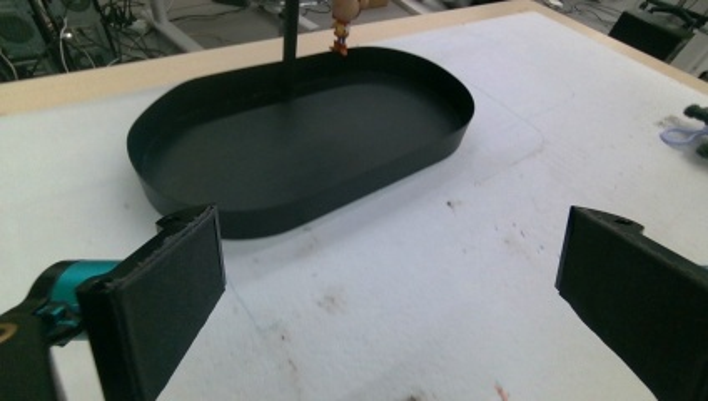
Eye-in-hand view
Please compute the straight-line distance between point (309,276) and the tray seen at (254,156). Use millimetres. Just the number. 116
In terms of distance from the camera, by what margin does the tray seen at (254,156) exceed point (309,276) in millimetres? Just the number. 63
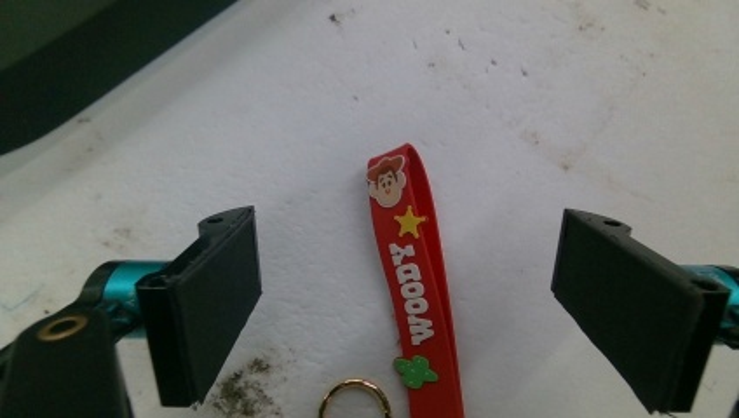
Please compute the straight-line distance between point (452,35) and the red Woody strap seen at (415,288). Use millimetres. Just the number. 117
In terms of distance from the camera, by what margin does point (654,25) exceed point (218,166) in millimetres? Just the number. 26
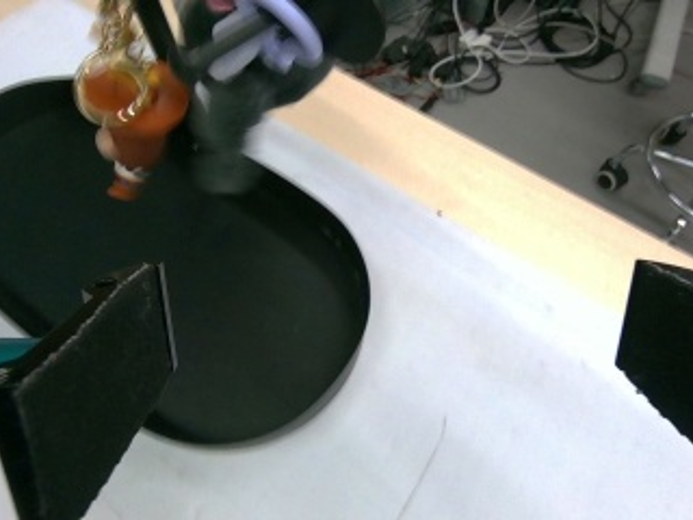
Please compute the straight-line distance between point (401,306) and point (295,319). Use millimetres. Just the number. 62
In terms of distance from the camera, by what margin does point (492,29) exceed point (343,209) in millimetres? Just the number. 1033
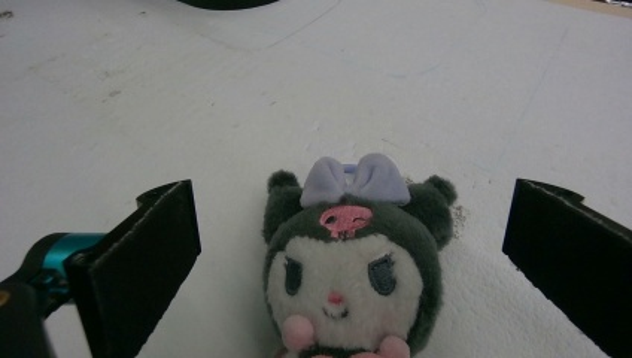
Please compute the straight-line distance between point (586,21) and the plush seen at (354,269). Use millimetres. Just the number. 347
